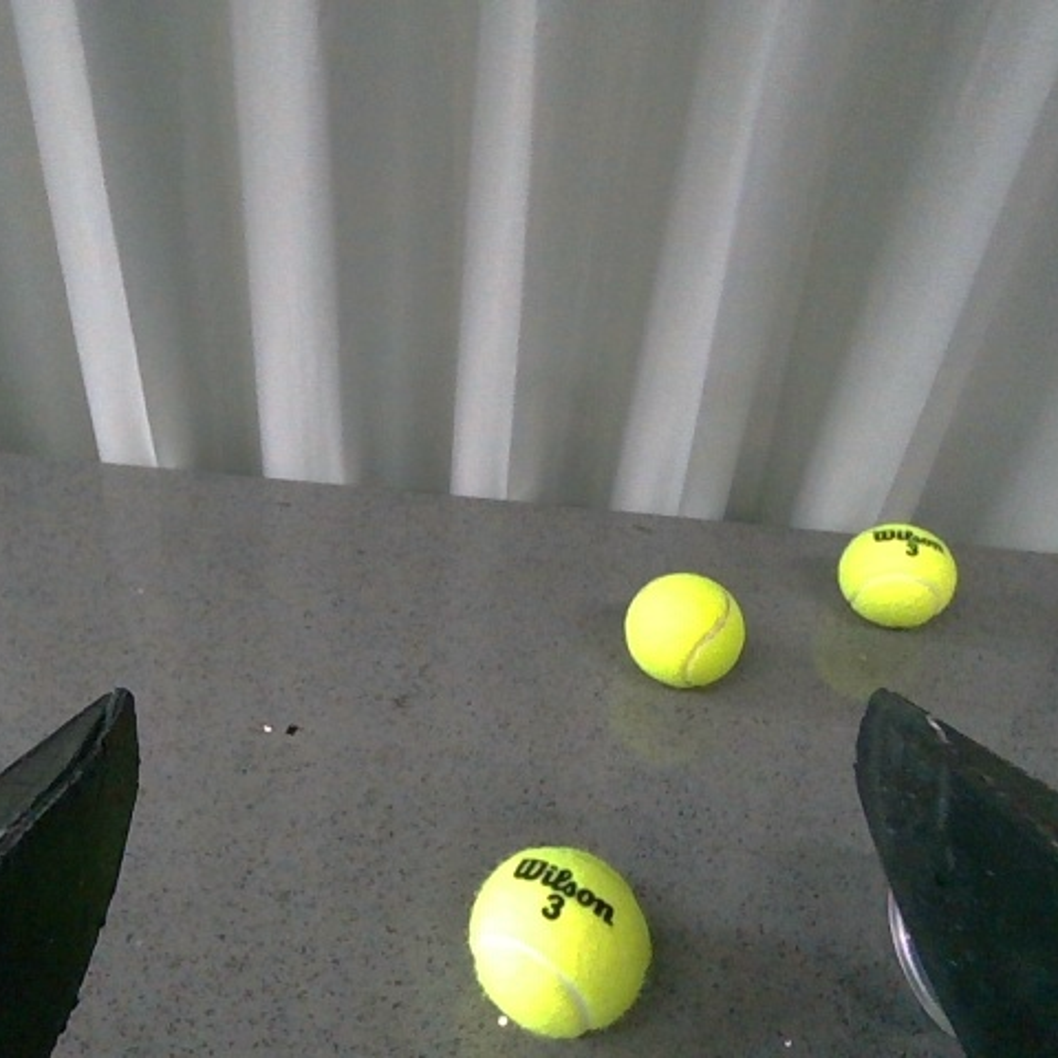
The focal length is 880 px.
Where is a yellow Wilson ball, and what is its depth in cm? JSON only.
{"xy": [898, 571], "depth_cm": 57.2}
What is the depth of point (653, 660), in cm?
51.6
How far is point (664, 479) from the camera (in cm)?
68.9
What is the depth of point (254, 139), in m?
0.600
